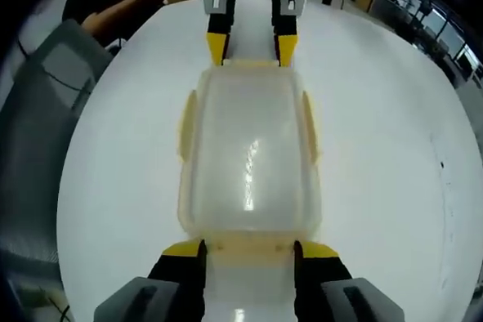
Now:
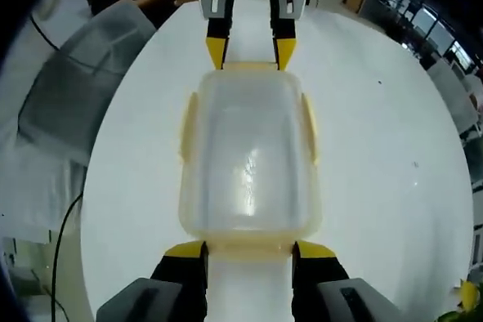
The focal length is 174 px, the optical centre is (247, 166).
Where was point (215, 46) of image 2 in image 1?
moved
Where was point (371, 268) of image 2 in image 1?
out of view
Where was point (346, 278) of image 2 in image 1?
on the gripper
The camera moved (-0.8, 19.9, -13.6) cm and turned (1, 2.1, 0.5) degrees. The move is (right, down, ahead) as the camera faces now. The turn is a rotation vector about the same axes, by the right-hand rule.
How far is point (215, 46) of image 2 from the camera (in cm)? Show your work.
Same point in image 1: it moved, so can't triangulate
Depth ≈ 14.6 cm
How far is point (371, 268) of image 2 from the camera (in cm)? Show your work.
Same point in image 1: out of view, so can't triangulate
Depth ≈ 16.5 cm
